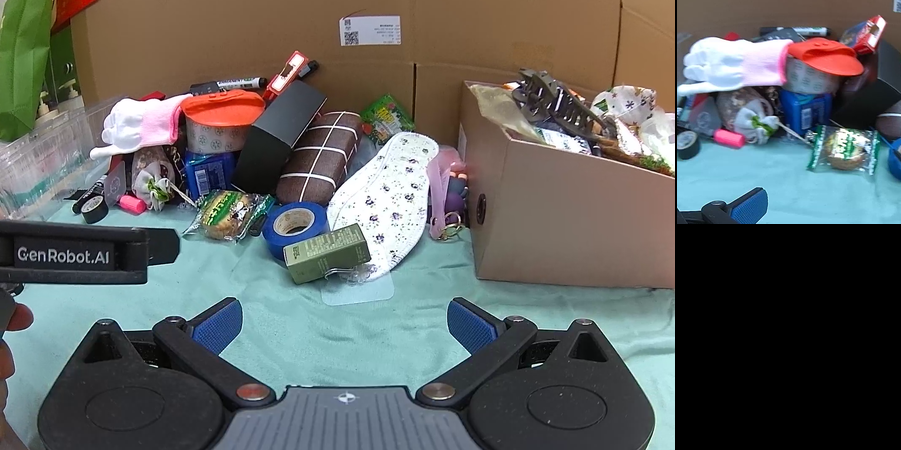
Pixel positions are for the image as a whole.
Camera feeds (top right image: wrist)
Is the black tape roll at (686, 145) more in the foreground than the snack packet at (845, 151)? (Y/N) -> N
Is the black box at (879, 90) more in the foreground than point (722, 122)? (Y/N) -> Y
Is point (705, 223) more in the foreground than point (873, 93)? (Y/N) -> Y
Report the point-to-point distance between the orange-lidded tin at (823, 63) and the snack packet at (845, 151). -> 0.108 m
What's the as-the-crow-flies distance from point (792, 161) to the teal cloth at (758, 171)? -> 0.044 m
